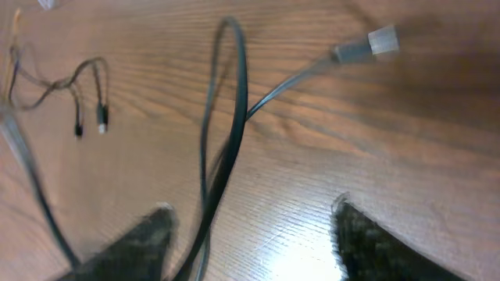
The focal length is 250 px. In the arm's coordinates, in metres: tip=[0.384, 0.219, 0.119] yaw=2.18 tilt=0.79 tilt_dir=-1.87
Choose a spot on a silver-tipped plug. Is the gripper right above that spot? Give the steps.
Silver-tipped plug: at (379, 43)
Where the gripper would land: (331, 205)
Gap right in the image ≈ 0.043 m
Gap up in the image ≈ 0.123 m
Image right, in the arm's axes = (cos(yaw), sin(yaw)) = (cos(2.18), sin(2.18)) = (-0.572, 0.820)
Image up, in the arm's axes = (-sin(yaw), cos(yaw)) = (-0.820, -0.572)
Move = gap right * image right + gap up * image up = 0.043 * (-0.572, 0.820) + 0.123 * (-0.820, -0.572) = (-0.125, -0.035) m
Goal = tip + move = (0.384, 0.219) + (-0.125, -0.035) = (0.259, 0.184) m
Length of the move = sqrt((-0.125)^2 + (-0.035)^2) = 0.130 m
Lined up (within 0.02 m)? 0.130 >= 0.02, so no
